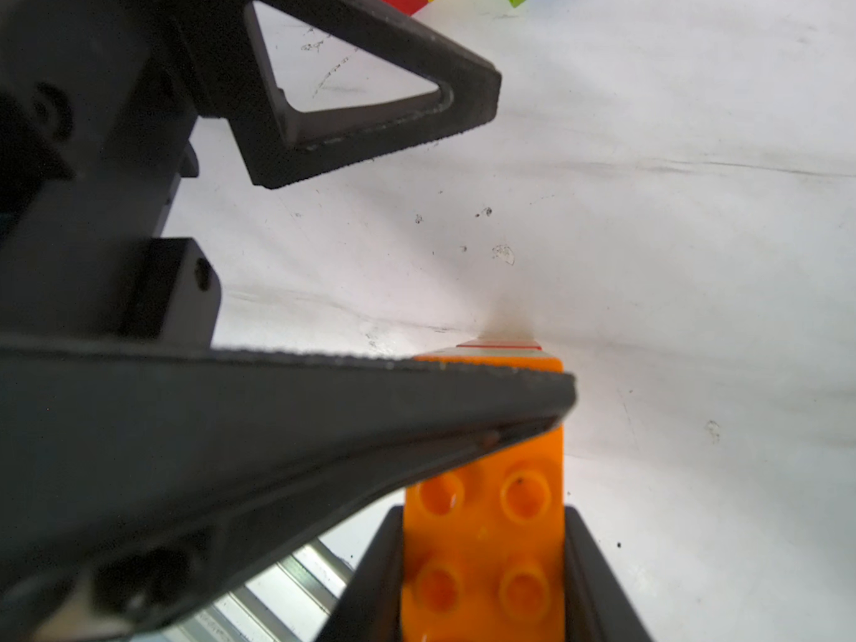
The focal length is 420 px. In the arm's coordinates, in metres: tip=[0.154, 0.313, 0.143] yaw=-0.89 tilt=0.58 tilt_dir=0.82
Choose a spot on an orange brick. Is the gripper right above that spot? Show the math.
Orange brick: at (482, 590)
Spot straight below the gripper: (484, 539)
Gap right in the picture ≈ 0.002 m
Gap up in the picture ≈ 0.000 m
Picture right, in the arm's axes = (cos(yaw), sin(yaw)) = (cos(-0.89), sin(-0.89)) = (0.629, -0.777)
Picture up, in the arm's axes = (-sin(yaw), cos(yaw)) = (0.777, 0.629)
Move = gap right × picture right + gap up × picture up = 0.002 × (0.629, -0.777) + 0.000 × (0.777, 0.629) = (0.001, -0.002) m
Target = tip + move = (0.154, 0.313) + (0.001, -0.002) = (0.155, 0.311) m
Length of the move = √(0.001² + (-0.002)²) = 0.002 m
Lined up (within 0.02 m)? 0.002 < 0.02, so yes
